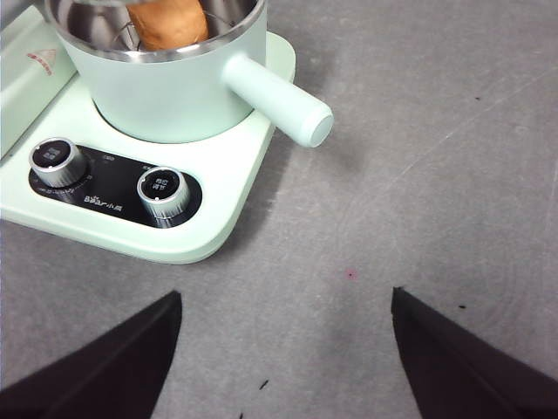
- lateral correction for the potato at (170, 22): left
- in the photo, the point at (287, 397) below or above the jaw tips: below
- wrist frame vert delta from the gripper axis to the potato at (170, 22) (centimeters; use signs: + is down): -9
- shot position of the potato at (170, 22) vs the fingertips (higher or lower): higher
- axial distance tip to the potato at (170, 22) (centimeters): 22
